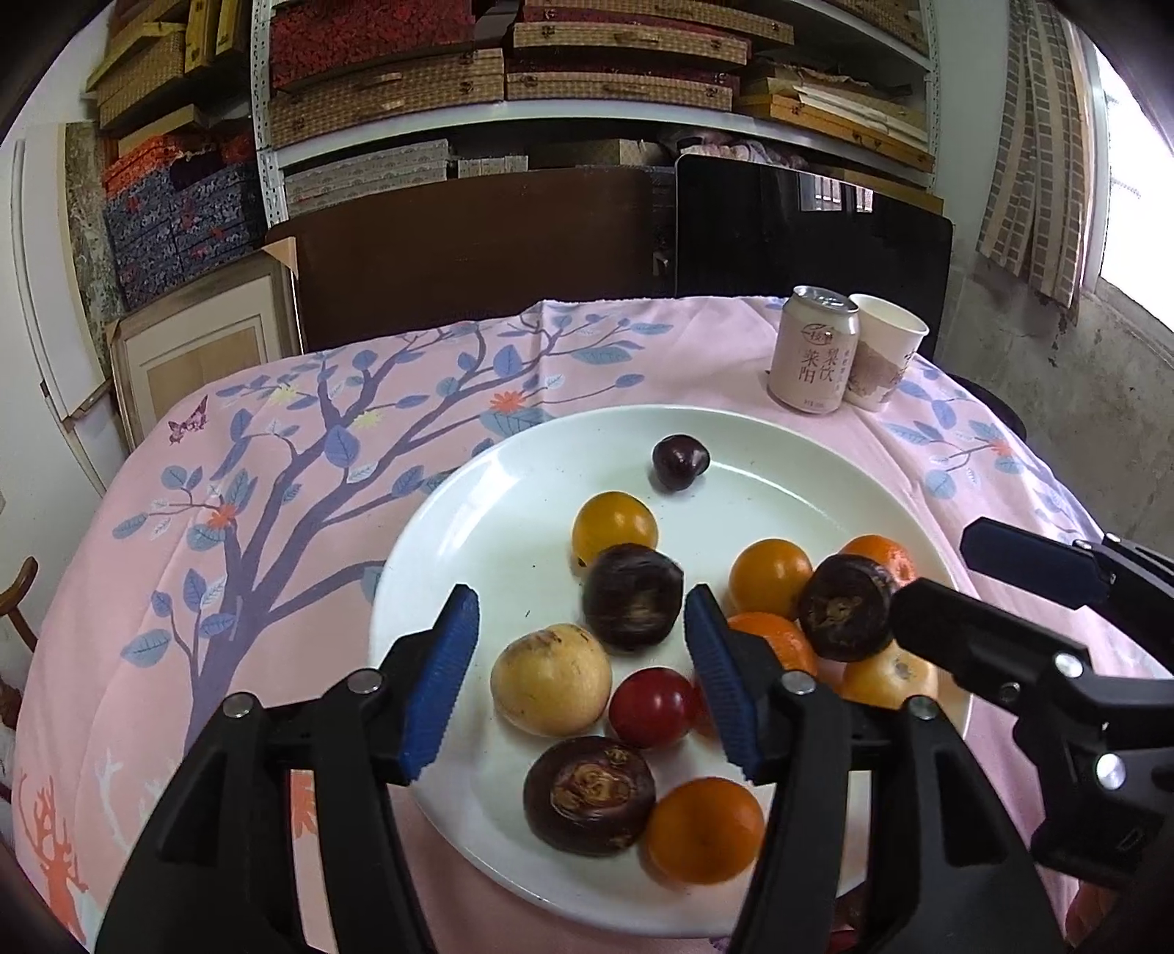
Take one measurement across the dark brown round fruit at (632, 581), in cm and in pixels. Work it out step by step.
Actual span ~ 4.1 cm
Edges: (629, 651), (634, 543)
Apparent span = sqrt((634 - 629)**2 + (651 - 543)**2) = 108 px
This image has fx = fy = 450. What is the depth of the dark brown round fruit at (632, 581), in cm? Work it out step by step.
Depth = focal length * actual span / apparent span = 450 * 4.1 / 108 = 17.1 cm
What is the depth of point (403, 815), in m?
0.124
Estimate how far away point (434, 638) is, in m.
0.091
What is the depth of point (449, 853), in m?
0.115
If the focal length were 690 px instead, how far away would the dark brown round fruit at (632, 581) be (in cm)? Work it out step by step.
Depth = focal length * actual span / apparent span = 690 * 4.1 / 108 = 26.2 cm
